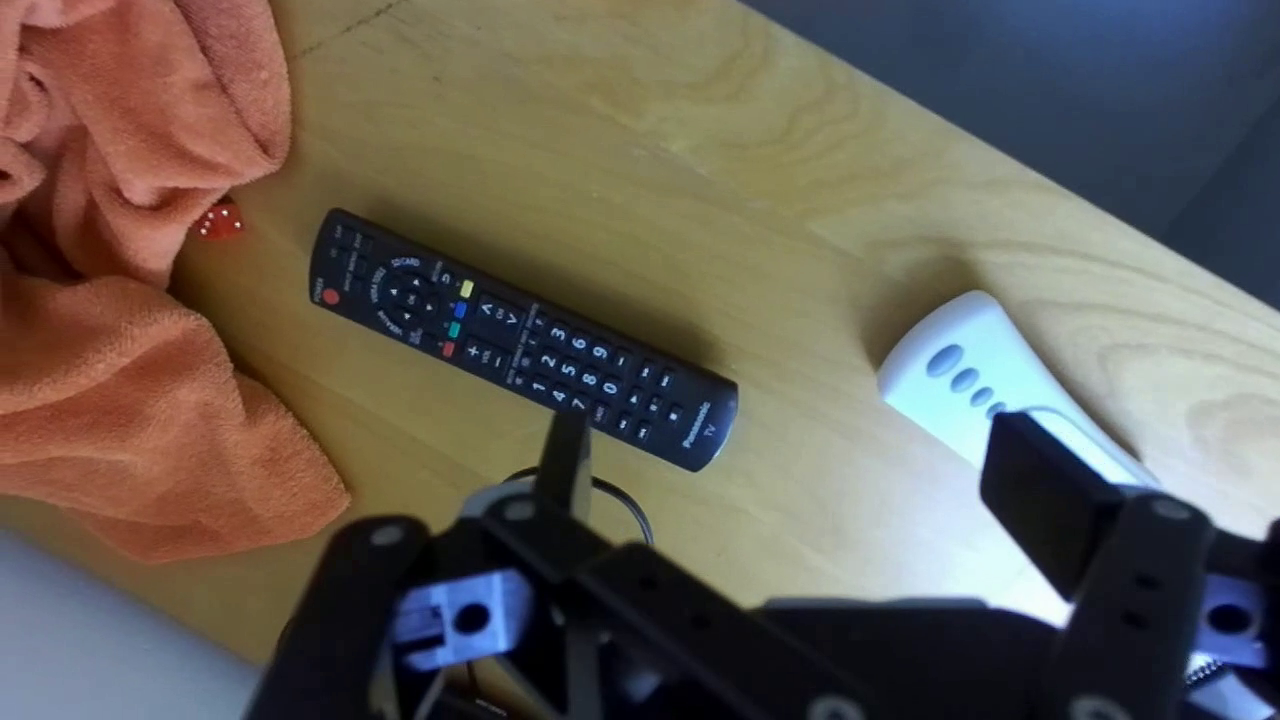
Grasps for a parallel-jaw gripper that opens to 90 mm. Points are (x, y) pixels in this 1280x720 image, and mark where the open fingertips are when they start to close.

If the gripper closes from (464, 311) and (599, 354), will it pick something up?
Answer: No

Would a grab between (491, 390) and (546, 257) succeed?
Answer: Yes

